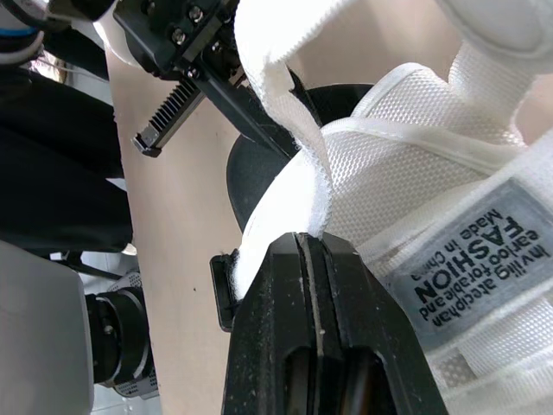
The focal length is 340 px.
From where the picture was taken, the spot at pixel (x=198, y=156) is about 8.2 inches away.
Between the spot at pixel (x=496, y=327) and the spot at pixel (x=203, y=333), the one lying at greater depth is the spot at pixel (x=203, y=333).
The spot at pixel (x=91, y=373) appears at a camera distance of 10.1 inches.
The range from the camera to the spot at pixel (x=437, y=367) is 3.4 inches.
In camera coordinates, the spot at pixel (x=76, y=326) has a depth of 10.1 inches.
